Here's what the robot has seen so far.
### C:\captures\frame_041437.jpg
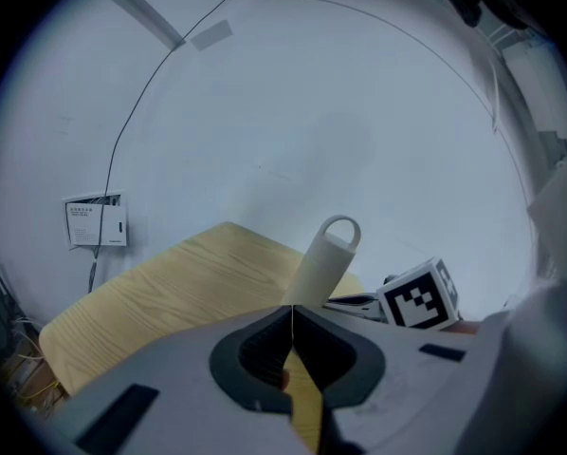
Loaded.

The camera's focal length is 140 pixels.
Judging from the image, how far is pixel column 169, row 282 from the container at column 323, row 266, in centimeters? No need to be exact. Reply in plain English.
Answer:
The vector from pixel column 169, row 282 to the container at column 323, row 266 has a length of 26 cm.
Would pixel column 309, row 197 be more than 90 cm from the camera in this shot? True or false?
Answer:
false
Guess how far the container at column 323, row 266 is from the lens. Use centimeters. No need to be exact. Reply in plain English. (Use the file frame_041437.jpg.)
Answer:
The container at column 323, row 266 is at a depth of 16 cm.
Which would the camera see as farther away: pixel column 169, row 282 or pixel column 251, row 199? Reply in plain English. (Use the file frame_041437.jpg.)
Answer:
Seen from the camera, of pixel column 169, row 282 and pixel column 251, row 199 the further one is pixel column 251, row 199.
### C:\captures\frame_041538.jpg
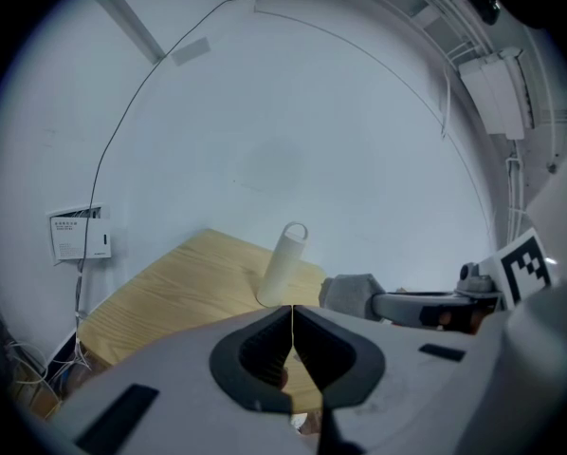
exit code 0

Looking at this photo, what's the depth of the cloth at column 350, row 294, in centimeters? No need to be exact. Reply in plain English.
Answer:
From the lens, the cloth at column 350, row 294 is about 16 cm away.
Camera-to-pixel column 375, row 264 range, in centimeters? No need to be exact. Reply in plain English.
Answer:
Pixel column 375, row 264 has a depth from the camera of 80 cm.
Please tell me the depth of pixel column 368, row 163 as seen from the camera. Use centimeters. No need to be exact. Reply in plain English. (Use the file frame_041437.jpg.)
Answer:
The z-distance from the camera to pixel column 368, row 163 is 47 cm.
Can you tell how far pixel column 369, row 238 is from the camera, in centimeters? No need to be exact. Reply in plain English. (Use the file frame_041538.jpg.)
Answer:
From the lens, pixel column 369, row 238 is about 75 cm away.
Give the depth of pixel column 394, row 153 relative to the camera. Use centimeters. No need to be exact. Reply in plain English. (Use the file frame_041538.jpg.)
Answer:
Seen from the camera, pixel column 394, row 153 lies at a depth of 65 cm.
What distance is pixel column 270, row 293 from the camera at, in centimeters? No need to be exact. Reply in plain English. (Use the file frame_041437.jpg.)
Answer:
The camera is separated from pixel column 270, row 293 by 29 cm.
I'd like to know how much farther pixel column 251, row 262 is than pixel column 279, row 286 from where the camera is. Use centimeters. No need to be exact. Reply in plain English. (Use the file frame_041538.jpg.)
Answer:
The depth of pixel column 251, row 262 exceeds that of pixel column 279, row 286 by 20 cm.
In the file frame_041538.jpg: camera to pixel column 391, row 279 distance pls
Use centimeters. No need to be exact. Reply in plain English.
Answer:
Seen from the camera, pixel column 391, row 279 lies at a depth of 86 cm.
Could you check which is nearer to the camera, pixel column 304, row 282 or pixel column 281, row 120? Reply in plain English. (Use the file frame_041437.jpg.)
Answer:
Of pixel column 304, row 282 and pixel column 281, row 120, the lower depth value goes to pixel column 304, row 282.
